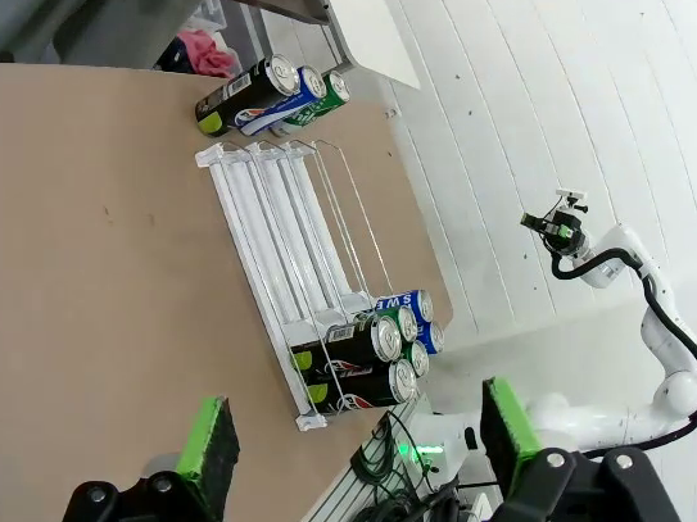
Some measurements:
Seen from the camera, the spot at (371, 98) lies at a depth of 2221 mm.
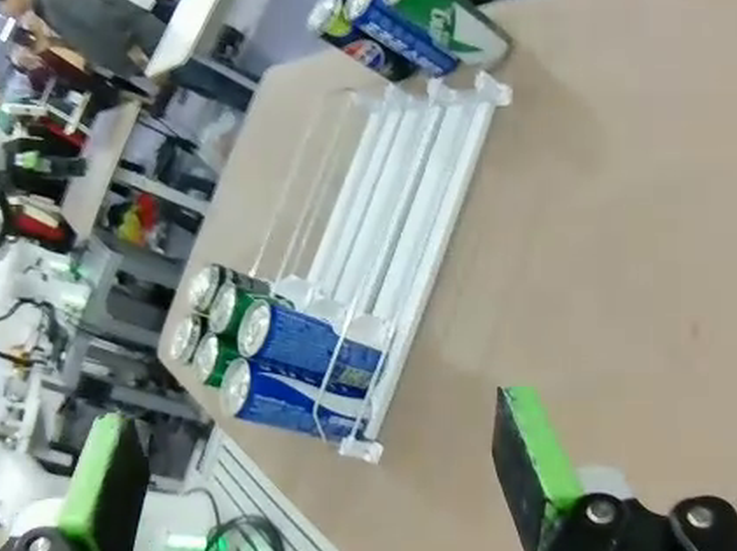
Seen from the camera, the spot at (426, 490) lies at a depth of 514 mm.
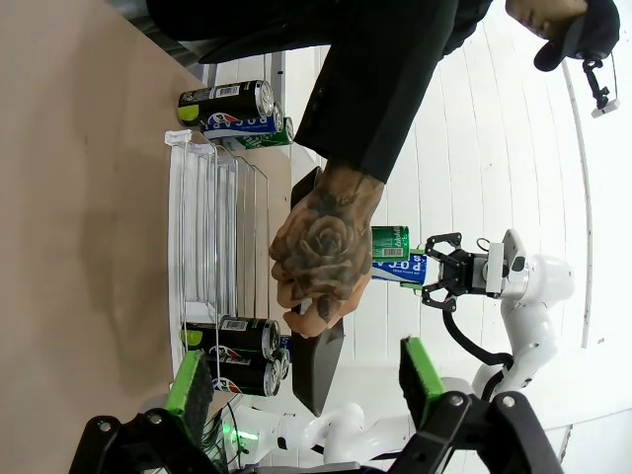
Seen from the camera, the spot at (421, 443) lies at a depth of 79 mm.
